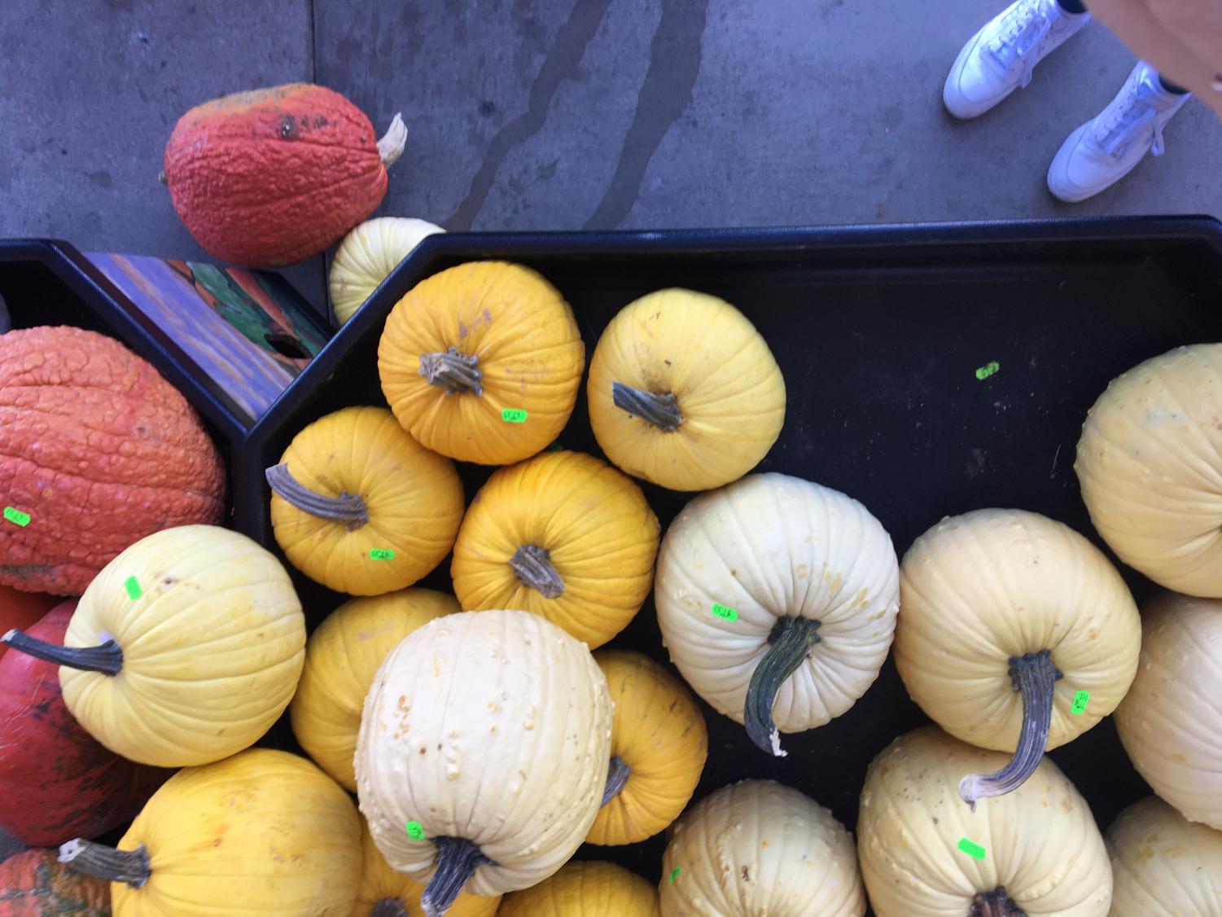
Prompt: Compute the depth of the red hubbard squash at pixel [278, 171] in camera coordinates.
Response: 44.0in.

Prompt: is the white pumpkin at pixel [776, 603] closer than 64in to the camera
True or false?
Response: True.

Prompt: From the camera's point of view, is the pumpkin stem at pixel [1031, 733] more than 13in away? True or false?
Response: True.

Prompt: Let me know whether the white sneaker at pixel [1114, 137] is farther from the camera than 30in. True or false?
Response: True.

